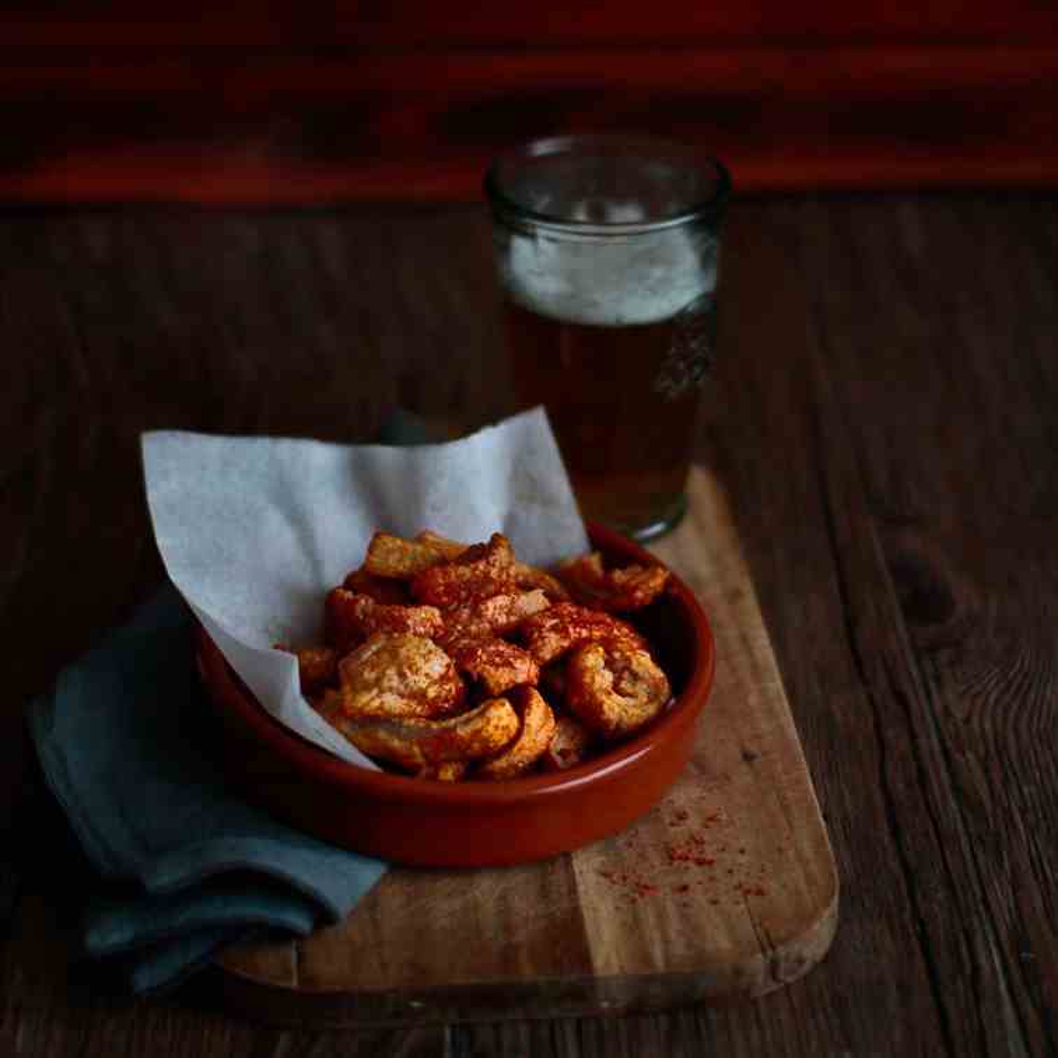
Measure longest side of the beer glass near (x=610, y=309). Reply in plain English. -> Approximately 0.139 metres.
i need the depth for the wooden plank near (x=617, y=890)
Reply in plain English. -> It's 0.726 metres away.
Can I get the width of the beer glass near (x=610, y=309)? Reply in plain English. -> 0.071 metres, roughly.
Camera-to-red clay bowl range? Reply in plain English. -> About 0.712 metres from the camera.
